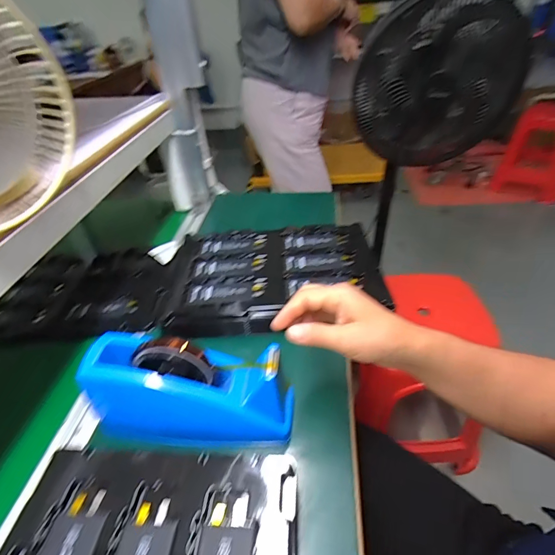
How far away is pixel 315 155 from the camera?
123.7 cm

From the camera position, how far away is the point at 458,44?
2.353 feet

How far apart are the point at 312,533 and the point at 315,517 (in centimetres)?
1.2

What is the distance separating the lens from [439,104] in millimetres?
739

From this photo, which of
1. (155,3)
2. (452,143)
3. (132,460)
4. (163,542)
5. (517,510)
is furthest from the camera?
(517,510)

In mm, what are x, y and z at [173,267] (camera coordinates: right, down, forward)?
(-186, -17, 618)

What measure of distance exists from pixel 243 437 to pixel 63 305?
1.284 ft

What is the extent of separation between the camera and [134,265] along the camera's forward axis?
2.092 feet

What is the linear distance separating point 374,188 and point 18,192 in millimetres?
2072

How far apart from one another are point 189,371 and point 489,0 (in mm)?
832

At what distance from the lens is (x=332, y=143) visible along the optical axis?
2647mm

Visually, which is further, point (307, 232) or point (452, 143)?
point (452, 143)

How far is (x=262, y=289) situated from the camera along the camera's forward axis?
52.8 cm

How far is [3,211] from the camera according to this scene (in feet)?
1.090

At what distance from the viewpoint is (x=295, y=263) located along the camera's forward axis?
56.7 centimetres

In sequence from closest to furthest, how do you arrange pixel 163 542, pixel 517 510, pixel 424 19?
pixel 163 542 → pixel 424 19 → pixel 517 510

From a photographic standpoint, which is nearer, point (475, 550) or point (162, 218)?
point (475, 550)

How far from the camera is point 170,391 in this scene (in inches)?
13.51

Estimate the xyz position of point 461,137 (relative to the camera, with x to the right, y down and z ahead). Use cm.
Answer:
(41.0, -31.3, 77.2)

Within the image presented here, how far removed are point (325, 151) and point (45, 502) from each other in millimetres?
2743

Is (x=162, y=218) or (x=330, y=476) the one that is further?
(x=162, y=218)

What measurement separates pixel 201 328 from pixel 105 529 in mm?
248

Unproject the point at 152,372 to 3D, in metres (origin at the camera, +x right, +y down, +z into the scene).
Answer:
(-0.125, 0.095, 0.348)
